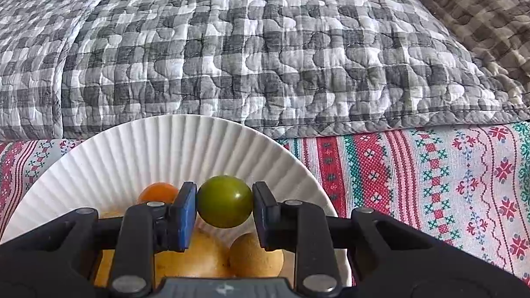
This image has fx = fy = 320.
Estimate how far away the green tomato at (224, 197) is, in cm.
13.3
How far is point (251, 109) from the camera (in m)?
0.232
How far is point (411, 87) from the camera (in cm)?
19.5
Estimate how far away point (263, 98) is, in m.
0.231
